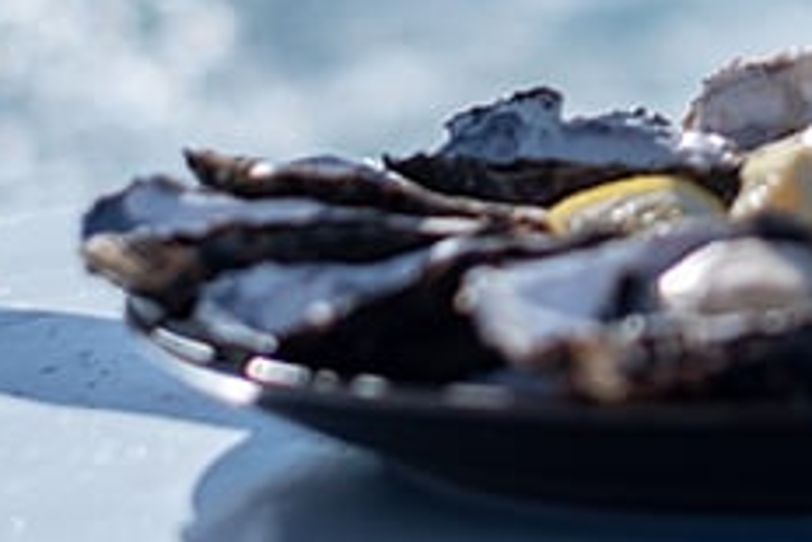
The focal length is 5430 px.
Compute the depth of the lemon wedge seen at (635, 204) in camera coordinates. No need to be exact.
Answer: approximately 103 centimeters
